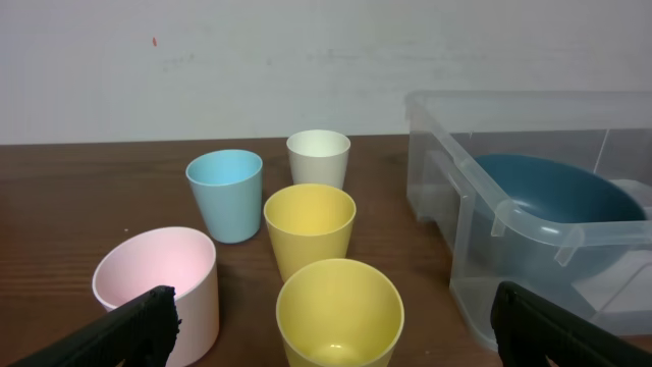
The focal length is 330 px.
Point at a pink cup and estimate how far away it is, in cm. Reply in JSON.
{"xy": [166, 256], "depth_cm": 25.8}
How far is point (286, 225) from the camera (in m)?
0.312
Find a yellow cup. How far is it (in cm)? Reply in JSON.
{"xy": [309, 210], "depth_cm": 31.8}
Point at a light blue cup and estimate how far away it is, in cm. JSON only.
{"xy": [225, 172], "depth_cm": 36.4}
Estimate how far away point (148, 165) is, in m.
0.505
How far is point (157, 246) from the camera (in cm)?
25.3
